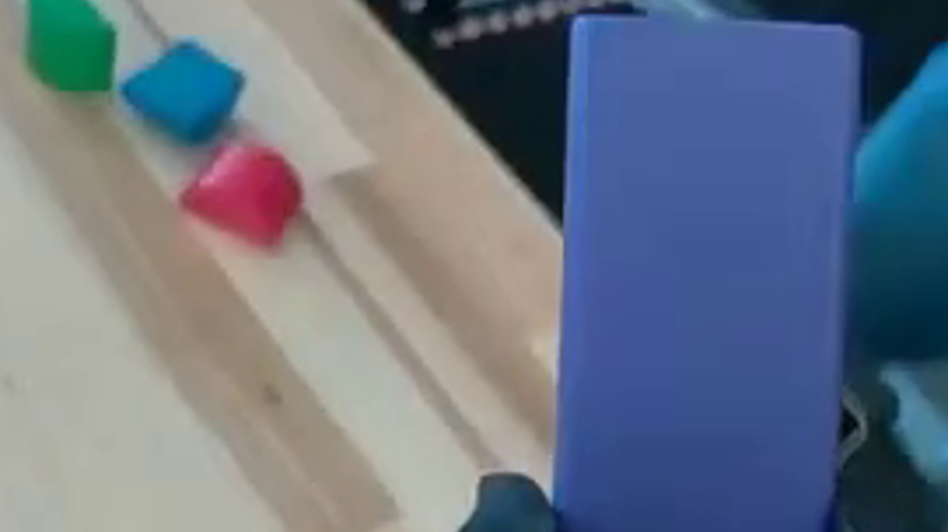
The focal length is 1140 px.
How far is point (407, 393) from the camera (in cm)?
40.6
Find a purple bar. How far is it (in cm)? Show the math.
Location: (715, 103)
Endpoints: (557, 446), (833, 459)
Apparent size = √((833 − 557)² + (459 − 446)²) = 276 px
Real size ≈ 2.4 cm
Distance = focal length × real size / apparent size = 1140 × 2.4 / 276 = 9.9 cm
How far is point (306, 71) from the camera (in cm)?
48.2
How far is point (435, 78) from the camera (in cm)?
51.3
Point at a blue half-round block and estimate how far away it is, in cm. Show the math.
Location: (187, 89)
Endpoints: (144, 66), (227, 119)
Apparent size = √((227 − 144)² + (119 − 66)²) = 98 px
Real size ≈ 3.6 cm
Distance = focal length × real size / apparent size = 1140 × 3.6 / 98 = 41.9 cm
